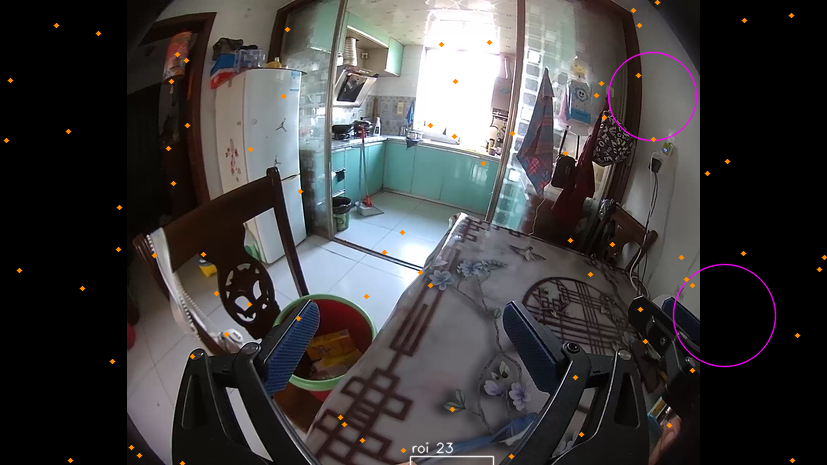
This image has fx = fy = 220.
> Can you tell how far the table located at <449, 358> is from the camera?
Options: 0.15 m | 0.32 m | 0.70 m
0.32 m
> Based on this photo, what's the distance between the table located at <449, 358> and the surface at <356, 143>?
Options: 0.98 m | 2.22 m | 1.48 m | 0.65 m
2.22 m
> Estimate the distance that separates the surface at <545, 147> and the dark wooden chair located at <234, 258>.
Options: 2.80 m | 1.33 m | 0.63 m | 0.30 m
1.33 m
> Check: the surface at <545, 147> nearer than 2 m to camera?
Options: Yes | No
Yes
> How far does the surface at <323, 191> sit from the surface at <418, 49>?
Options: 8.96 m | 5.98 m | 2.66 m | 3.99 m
2.66 m
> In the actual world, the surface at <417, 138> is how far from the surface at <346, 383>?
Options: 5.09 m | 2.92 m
2.92 m
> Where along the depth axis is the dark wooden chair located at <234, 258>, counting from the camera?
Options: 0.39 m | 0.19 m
0.39 m
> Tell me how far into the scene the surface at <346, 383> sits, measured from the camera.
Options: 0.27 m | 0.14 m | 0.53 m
0.27 m
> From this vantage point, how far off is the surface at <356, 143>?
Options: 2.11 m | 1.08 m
2.11 m
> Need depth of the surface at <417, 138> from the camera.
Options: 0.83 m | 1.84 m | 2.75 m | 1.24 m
2.75 m
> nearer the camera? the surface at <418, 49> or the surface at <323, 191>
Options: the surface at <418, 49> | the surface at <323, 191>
the surface at <323, 191>
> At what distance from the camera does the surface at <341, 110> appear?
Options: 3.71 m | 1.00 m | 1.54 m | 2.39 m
2.39 m
